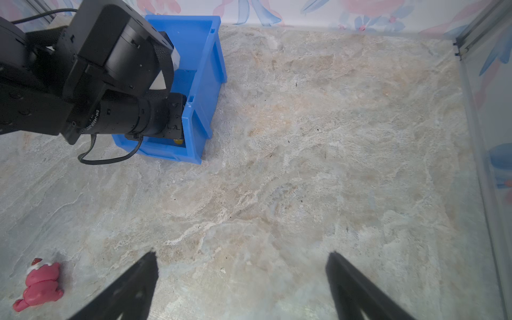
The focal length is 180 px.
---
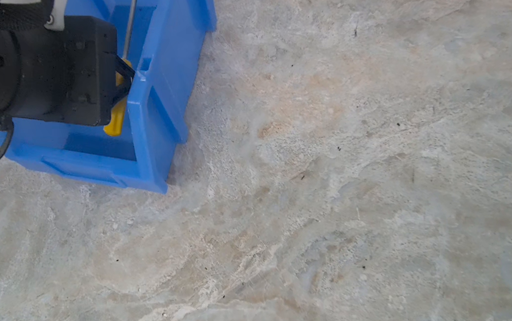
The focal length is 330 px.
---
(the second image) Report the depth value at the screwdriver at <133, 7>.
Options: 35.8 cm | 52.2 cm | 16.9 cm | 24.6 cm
35.8 cm
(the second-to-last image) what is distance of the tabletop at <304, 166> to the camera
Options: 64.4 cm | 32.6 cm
32.6 cm
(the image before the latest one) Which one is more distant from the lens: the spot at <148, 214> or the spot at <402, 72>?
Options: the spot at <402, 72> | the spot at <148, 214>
the spot at <402, 72>
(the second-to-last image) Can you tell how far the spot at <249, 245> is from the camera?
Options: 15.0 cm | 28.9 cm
28.9 cm
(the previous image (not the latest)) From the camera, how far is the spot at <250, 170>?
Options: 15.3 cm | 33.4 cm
33.4 cm
